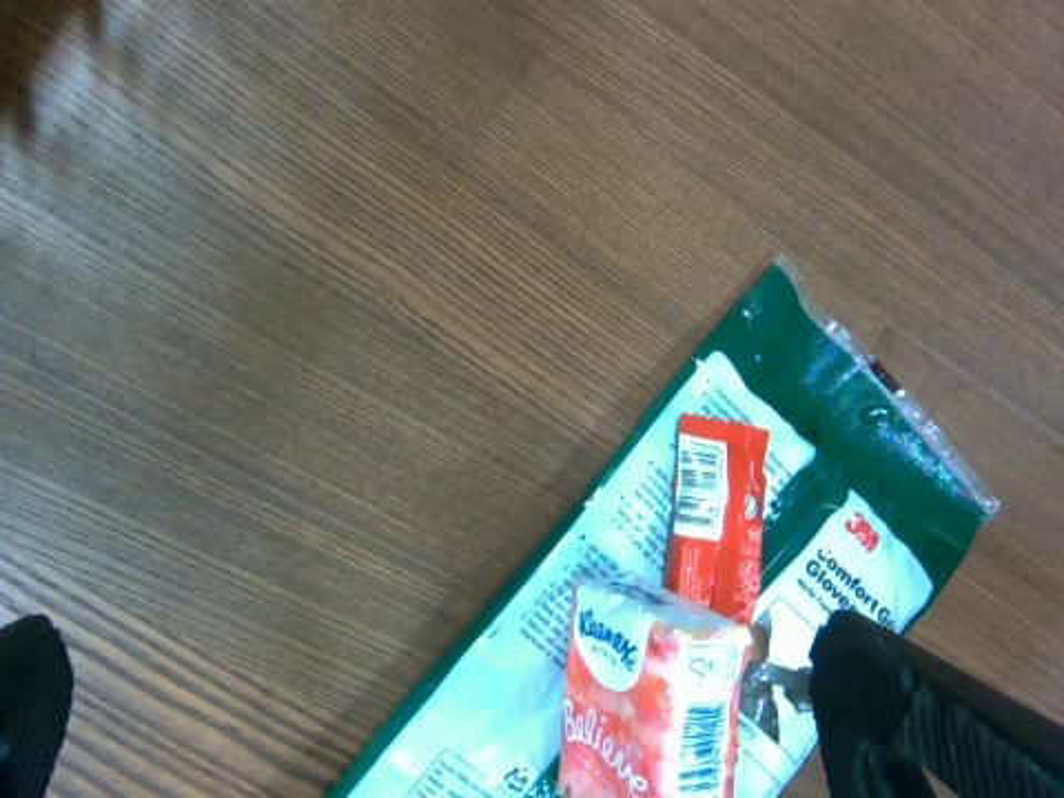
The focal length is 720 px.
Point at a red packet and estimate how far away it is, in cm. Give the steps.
Location: (717, 524)
Opposite edges: (675, 516), (761, 523)
Span in the image = √((761 − 675)² + (523 − 516)²) = 86 px
Actual span ≈ 2.8 cm
Distance = focal length × actual span / span in the image = 720 × 2.8 / 86 = 23.4 cm
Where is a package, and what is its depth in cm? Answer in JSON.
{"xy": [657, 655], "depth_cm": 18.7}
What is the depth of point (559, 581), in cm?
23.2
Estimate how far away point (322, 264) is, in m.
0.226
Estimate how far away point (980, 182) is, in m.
0.276
